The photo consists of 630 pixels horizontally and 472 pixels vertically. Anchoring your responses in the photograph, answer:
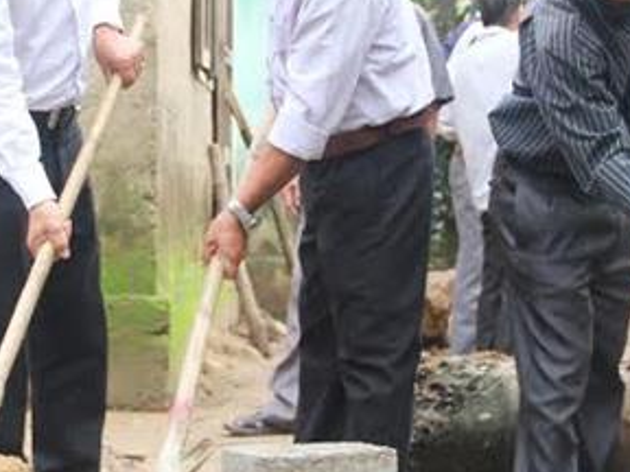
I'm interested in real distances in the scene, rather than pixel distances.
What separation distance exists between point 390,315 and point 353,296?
0.11 metres

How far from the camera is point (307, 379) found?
5411 millimetres

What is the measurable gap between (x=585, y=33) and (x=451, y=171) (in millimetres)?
4155

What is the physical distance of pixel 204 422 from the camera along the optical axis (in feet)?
28.4

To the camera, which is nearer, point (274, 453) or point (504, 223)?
point (274, 453)

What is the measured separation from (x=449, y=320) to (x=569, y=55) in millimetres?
4350

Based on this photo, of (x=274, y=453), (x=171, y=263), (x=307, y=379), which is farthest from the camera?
(x=171, y=263)

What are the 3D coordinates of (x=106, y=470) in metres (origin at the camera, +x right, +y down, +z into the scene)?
(-0.73, 0.82, 7.05)

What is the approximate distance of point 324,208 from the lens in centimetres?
513

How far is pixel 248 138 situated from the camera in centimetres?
1176

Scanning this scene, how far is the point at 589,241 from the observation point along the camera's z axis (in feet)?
17.5

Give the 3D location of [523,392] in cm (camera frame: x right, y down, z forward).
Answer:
(55, 41, 536)

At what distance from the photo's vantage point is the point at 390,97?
5008mm

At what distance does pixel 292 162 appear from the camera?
4872 mm

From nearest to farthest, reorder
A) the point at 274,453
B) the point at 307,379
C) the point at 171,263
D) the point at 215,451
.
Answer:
1. the point at 274,453
2. the point at 307,379
3. the point at 215,451
4. the point at 171,263

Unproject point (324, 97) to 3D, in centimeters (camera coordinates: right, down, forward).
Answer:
(2, -33, 479)

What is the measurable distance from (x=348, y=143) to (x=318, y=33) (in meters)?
0.38

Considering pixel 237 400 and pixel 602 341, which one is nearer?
pixel 602 341

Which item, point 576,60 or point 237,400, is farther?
point 237,400

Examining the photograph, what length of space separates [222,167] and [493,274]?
11.0ft

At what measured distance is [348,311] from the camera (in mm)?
5128

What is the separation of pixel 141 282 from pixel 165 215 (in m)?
0.39

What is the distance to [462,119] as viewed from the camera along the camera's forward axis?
330 inches
